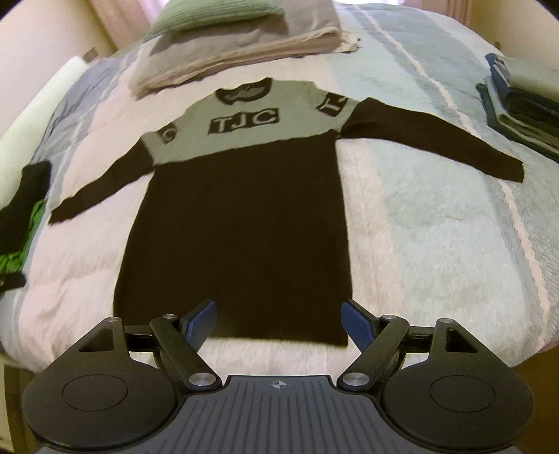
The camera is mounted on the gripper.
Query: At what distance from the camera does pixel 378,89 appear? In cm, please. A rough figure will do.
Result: 48 centimetres
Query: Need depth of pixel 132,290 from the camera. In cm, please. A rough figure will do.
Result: 35 centimetres
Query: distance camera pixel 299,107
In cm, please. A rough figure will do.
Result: 49 centimetres
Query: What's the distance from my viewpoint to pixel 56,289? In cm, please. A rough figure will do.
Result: 37 centimetres
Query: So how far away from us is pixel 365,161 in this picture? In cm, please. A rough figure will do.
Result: 40 centimetres
